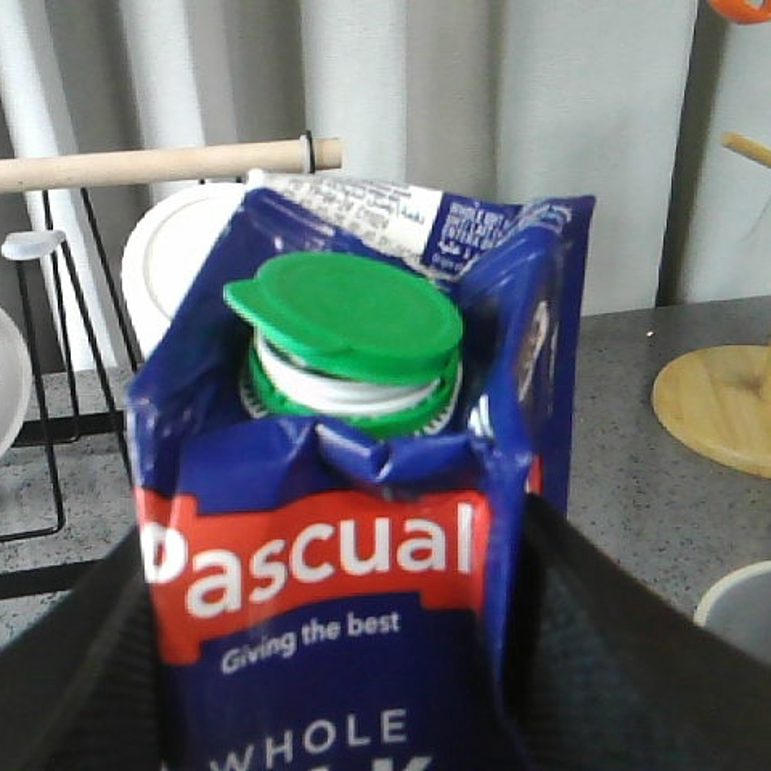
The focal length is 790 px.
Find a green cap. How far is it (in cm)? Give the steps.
Location: (357, 317)
Edges: (234, 282), (457, 348)
Size in pixels = sqrt((457 - 234)**2 + (348 - 282)**2) = 233 px
Real size ~ 2.9 cm
Distance from the camera = focal length * real size / size in pixels = 790 * 2.9 / 233 = 9.8 cm
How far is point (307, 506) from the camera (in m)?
0.087
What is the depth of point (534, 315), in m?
0.103
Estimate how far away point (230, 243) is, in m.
0.113
